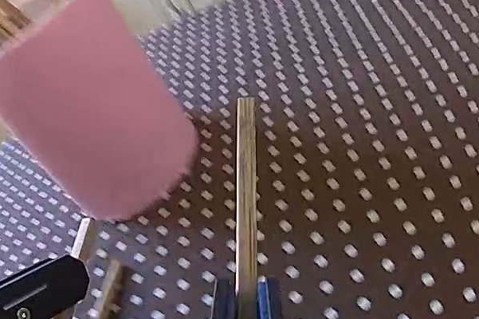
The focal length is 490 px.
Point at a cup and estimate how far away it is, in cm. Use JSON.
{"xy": [84, 110], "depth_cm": 21.0}
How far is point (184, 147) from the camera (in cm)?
25.6
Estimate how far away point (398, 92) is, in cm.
23.1
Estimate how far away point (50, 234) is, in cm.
27.2
